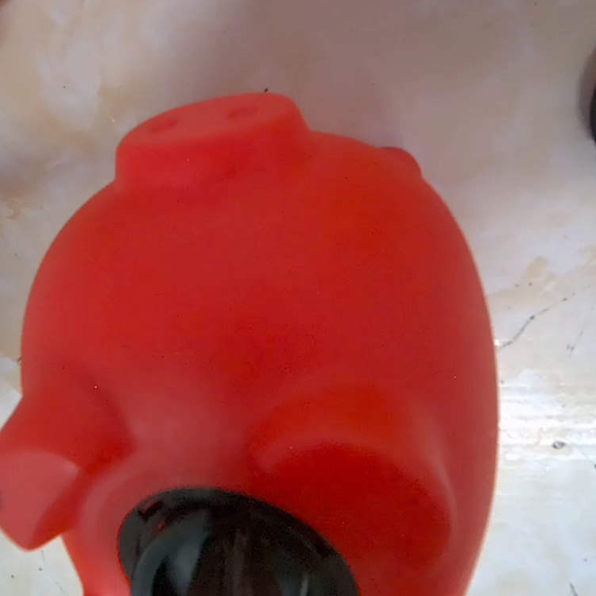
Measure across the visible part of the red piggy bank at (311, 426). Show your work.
True size ≈ 8.4 cm
Opposite edges: (22, 387), (495, 452)
Apparent size = √((495 - 22)² + (452 - 387)²) = 477 px
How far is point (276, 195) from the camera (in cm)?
9.3
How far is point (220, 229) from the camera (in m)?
0.090
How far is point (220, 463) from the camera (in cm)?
8.3
